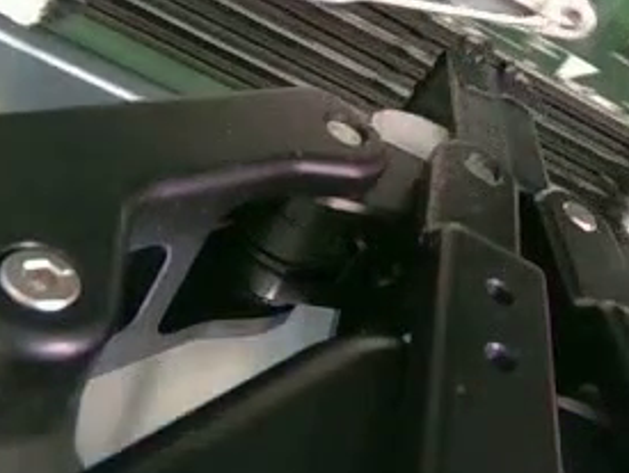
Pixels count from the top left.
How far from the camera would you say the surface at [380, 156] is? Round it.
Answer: approximately 11 cm
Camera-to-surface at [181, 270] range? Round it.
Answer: approximately 10 cm
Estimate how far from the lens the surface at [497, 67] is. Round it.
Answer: approximately 15 cm
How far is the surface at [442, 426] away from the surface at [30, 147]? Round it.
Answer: approximately 4 cm
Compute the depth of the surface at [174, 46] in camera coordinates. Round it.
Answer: approximately 21 cm
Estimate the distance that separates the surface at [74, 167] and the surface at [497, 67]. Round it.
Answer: approximately 9 cm
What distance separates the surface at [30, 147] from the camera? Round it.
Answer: approximately 8 cm
